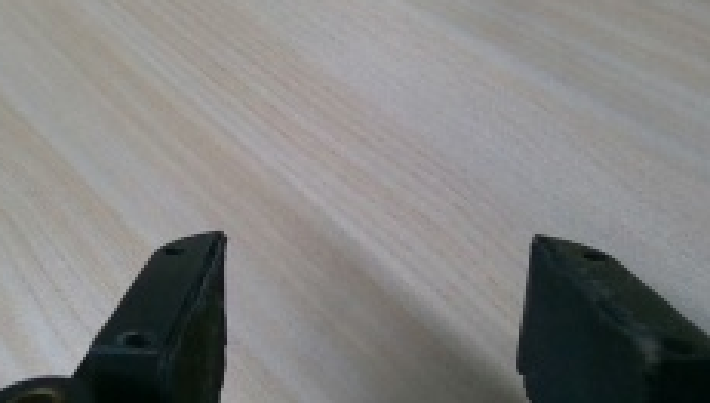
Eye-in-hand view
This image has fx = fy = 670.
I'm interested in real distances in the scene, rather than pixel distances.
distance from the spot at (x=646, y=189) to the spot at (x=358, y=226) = 2.3 in
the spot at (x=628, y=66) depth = 5.7 in
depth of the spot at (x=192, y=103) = 6.5 in
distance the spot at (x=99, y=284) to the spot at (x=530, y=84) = 4.2 in
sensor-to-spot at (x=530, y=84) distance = 5.8 in
